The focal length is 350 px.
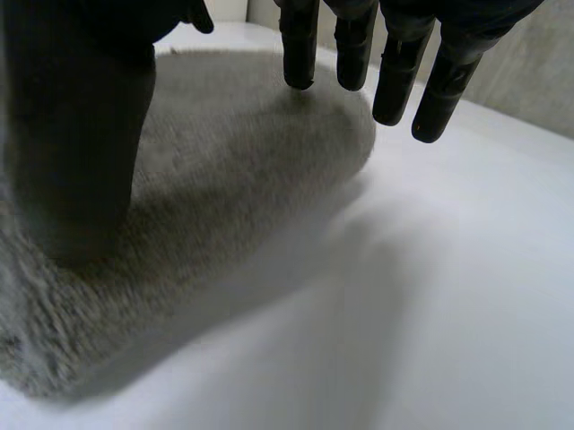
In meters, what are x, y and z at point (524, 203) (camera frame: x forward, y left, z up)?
(0.321, -0.220, 0.008)

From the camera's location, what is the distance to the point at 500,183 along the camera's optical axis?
345mm

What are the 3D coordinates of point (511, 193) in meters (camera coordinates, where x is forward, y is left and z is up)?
(0.331, -0.215, 0.017)

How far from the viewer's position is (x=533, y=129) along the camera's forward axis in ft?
1.674

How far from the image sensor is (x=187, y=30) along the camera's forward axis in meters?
0.652

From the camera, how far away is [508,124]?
511 mm

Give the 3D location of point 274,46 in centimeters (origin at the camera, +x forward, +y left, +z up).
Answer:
(66.3, 1.7, 31.3)

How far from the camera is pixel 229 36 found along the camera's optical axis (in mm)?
667

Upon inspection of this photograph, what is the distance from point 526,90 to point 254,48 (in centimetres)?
43.7

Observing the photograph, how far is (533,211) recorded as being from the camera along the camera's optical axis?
311mm

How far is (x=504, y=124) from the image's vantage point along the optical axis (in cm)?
50.9

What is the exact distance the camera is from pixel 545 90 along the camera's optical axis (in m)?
0.504

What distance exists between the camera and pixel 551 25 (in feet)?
1.571
